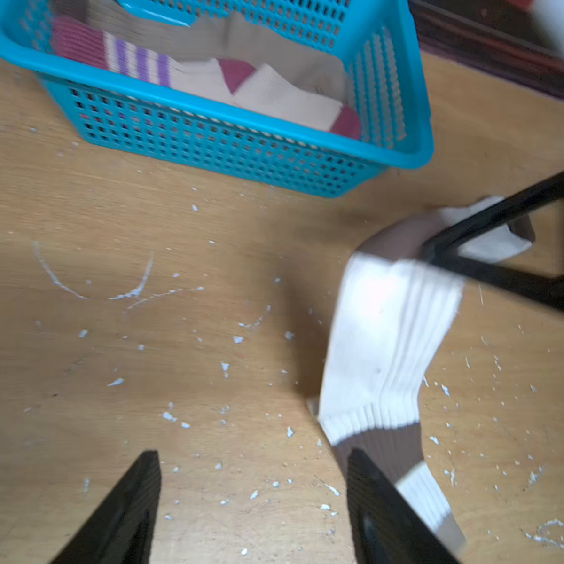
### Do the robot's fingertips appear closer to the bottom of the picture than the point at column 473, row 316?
yes

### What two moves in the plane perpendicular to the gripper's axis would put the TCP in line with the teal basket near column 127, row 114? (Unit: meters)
left by 0.092 m, up by 0.087 m

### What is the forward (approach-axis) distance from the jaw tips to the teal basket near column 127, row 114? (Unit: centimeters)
about 22.0 cm

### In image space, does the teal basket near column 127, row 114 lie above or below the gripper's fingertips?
above

